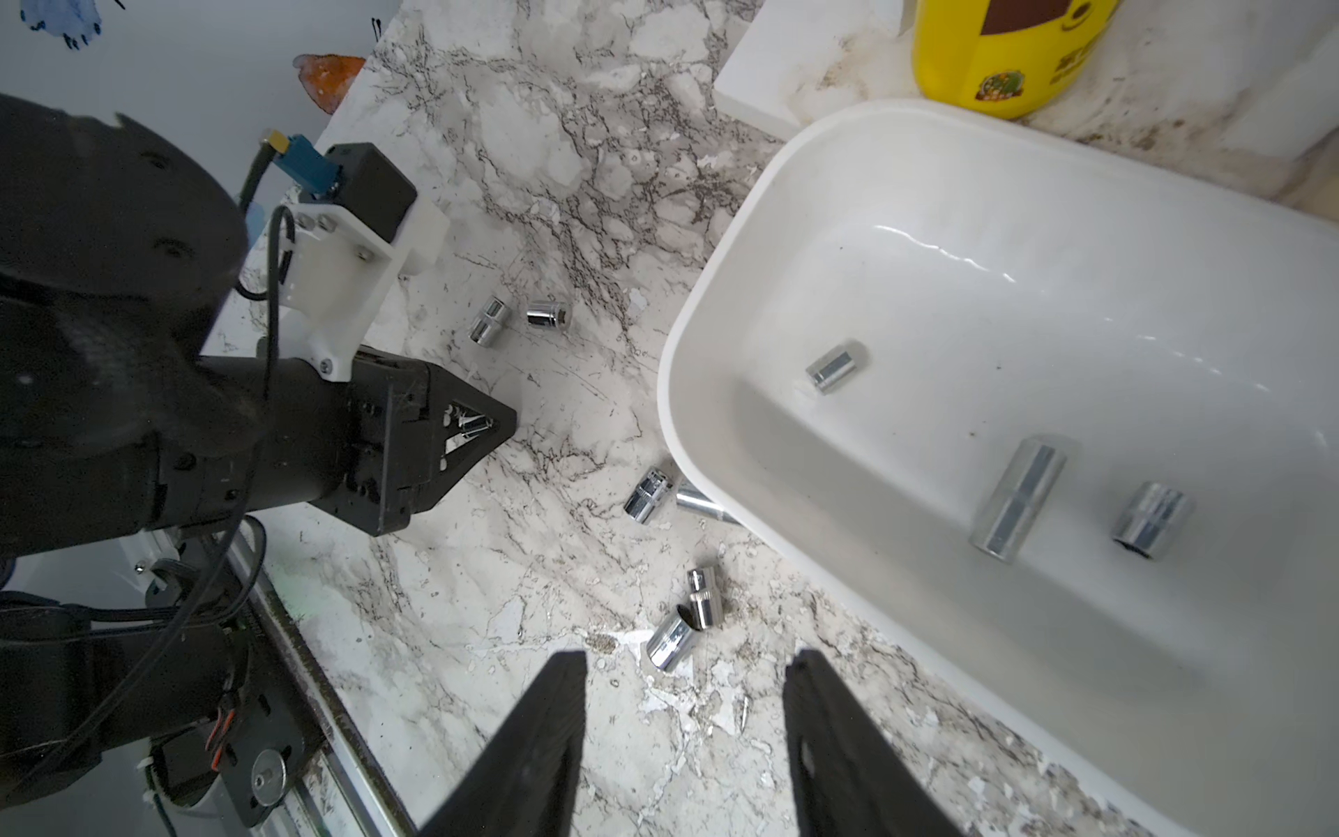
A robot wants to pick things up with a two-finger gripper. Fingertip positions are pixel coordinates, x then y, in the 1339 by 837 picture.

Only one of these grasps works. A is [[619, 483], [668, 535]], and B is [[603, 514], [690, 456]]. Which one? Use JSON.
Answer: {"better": "A", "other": "blocked"}

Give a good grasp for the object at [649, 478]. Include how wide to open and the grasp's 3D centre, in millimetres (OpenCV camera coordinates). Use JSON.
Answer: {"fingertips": [[613, 453], [690, 543]], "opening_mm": 63, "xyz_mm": [-11, 41, 253]}

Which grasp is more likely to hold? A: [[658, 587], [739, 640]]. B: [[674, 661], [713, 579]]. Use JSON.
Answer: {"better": "A", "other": "too_narrow"}

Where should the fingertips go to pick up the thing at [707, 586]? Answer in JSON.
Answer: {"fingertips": [[660, 591], [729, 651]]}

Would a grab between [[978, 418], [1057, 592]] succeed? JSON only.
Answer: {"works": false, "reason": "slips"}

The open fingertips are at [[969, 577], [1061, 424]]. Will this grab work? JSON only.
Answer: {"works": true}

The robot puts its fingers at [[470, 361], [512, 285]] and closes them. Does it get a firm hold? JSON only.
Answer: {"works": true}

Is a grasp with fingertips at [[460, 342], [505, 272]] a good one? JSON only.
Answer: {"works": false, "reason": "slips"}

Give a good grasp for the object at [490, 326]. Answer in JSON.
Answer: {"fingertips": [[474, 361], [512, 288]]}

